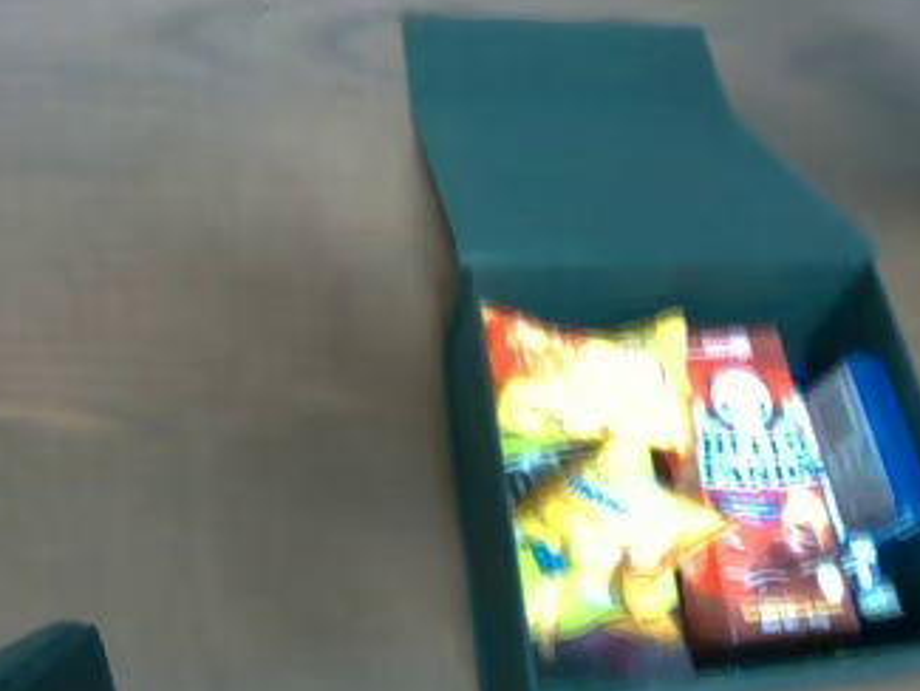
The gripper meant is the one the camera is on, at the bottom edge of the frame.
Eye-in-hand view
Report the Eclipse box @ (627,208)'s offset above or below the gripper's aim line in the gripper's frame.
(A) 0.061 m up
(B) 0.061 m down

B

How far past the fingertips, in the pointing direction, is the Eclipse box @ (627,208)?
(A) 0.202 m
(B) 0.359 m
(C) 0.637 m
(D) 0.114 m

B

